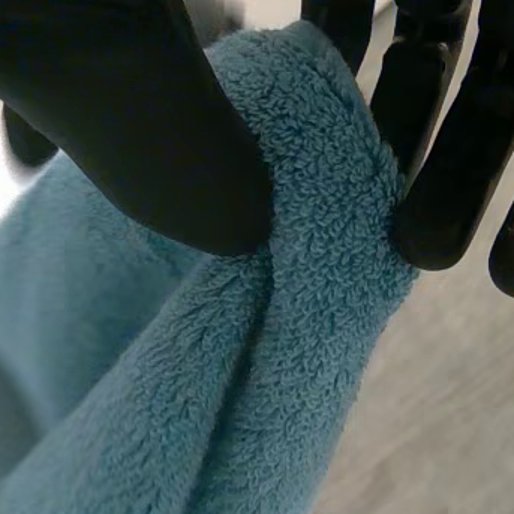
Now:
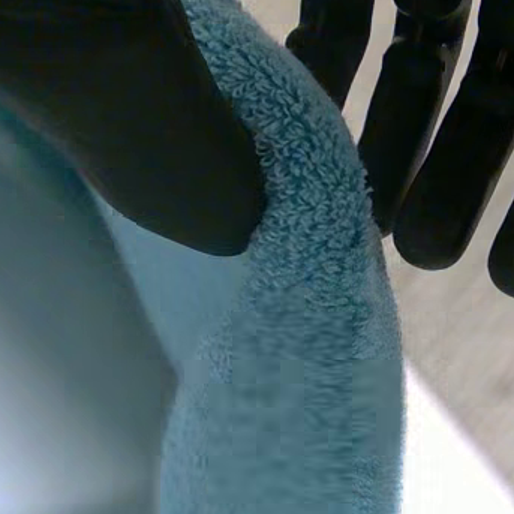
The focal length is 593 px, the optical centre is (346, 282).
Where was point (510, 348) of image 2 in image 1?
out of view
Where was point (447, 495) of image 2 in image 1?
out of view
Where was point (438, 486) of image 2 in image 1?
out of view
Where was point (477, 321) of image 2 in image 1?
out of view
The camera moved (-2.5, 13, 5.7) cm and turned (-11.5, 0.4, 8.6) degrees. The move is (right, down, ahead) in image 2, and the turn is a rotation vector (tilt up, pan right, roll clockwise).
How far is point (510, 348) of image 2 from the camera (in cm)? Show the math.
In image 1: out of view, so can't triangulate
Depth ≈ 63.3 cm
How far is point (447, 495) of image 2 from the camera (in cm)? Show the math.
In image 1: out of view, so can't triangulate
Depth ≈ 53.7 cm
